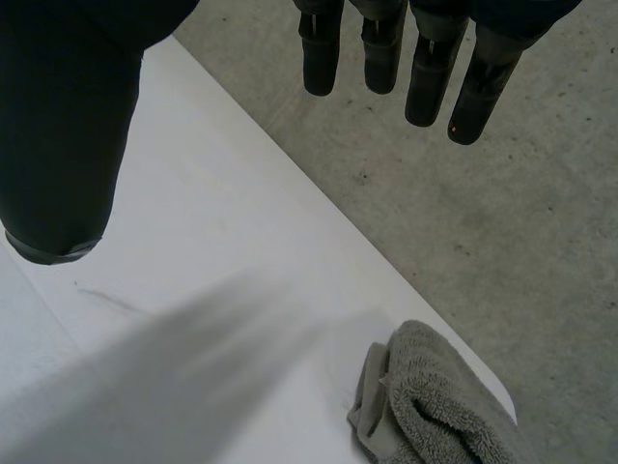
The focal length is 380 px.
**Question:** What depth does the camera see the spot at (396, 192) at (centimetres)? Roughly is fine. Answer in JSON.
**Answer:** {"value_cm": 67}

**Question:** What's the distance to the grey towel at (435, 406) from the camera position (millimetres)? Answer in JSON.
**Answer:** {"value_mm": 274}

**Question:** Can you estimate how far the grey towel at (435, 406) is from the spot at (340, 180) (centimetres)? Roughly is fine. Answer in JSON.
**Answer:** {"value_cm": 48}

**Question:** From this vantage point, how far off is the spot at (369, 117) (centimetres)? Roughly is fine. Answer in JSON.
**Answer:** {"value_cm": 67}

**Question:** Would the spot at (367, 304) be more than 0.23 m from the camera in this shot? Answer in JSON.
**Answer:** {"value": true}

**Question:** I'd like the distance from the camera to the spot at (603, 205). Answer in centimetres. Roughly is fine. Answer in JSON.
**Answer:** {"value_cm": 55}

